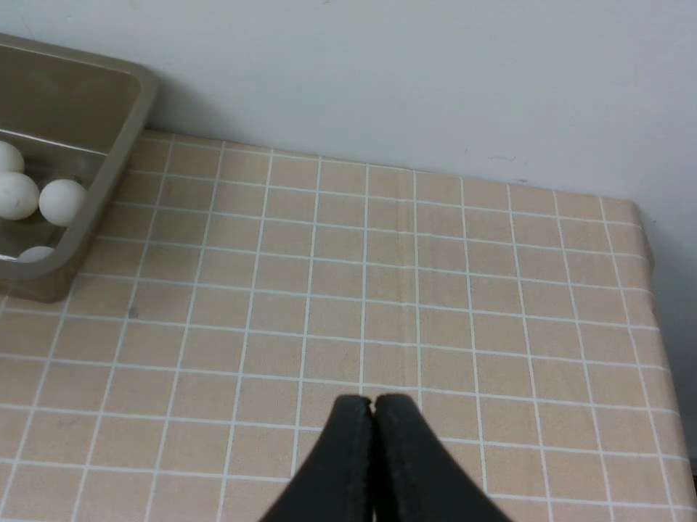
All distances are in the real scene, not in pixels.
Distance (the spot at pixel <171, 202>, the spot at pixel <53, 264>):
0.168 m
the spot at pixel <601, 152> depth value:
0.625 m
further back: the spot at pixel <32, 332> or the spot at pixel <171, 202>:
The spot at pixel <171, 202>
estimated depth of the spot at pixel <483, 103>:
0.589 m
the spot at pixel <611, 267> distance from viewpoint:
0.621 m
